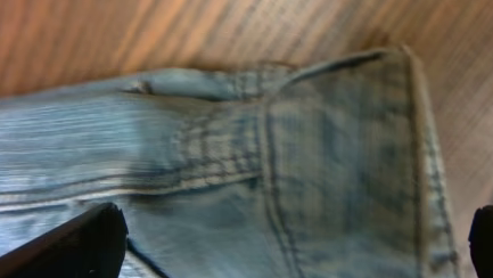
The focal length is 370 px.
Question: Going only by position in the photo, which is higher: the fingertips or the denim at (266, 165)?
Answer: The denim at (266, 165)

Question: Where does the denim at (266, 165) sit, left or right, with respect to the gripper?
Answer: Left

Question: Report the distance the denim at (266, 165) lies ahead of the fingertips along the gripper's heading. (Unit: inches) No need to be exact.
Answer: 2 in

